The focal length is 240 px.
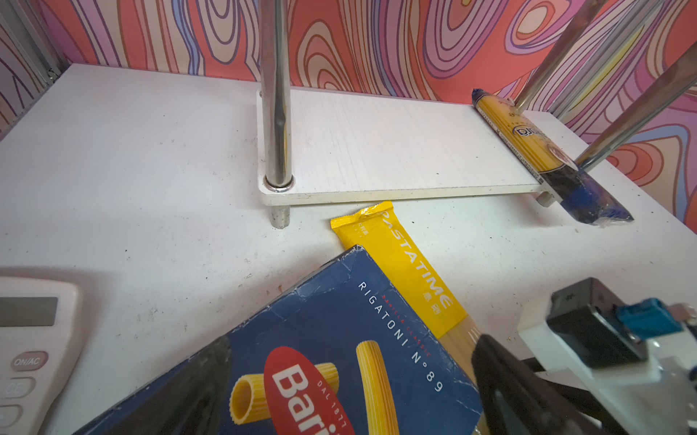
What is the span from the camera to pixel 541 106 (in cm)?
74.5

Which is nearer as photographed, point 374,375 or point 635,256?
point 374,375

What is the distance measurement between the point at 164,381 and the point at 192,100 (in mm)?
413

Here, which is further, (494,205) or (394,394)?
(494,205)

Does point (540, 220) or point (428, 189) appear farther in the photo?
point (540, 220)

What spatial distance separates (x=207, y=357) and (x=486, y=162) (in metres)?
0.386

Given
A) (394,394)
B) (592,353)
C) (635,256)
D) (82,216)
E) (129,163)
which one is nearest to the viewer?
(592,353)

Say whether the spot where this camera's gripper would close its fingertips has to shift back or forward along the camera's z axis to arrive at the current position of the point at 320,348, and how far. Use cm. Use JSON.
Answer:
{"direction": "forward", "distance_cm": 7.0}

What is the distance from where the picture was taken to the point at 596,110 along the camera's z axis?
67.8 centimetres

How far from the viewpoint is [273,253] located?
0.273 metres

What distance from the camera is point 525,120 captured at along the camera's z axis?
40.7cm

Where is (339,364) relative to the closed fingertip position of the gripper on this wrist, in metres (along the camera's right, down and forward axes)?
(-0.007, 0.043, 0.067)

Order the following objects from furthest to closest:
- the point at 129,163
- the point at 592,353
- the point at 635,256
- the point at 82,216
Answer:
the point at 635,256 → the point at 129,163 → the point at 82,216 → the point at 592,353

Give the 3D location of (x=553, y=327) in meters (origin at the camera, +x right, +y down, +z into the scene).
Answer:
(0.111, 0.059, 0.133)

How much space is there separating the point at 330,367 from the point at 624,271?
1.599 feet

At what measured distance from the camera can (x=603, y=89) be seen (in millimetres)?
661

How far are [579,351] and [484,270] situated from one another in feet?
0.642

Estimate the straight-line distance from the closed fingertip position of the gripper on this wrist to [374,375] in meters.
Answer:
0.088

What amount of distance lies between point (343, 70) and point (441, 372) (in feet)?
1.823

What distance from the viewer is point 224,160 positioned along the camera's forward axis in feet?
1.119

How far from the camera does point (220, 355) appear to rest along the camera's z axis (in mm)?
91

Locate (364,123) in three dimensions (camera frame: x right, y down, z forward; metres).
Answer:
(0.020, -0.121, 0.351)

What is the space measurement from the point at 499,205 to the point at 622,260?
0.206 meters

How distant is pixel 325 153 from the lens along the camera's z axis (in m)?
0.292

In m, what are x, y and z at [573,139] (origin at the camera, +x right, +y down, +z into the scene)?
(0.590, -0.183, 0.647)

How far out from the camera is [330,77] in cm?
54.8

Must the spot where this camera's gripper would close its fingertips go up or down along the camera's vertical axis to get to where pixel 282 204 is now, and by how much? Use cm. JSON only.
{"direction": "up", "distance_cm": 5.9}
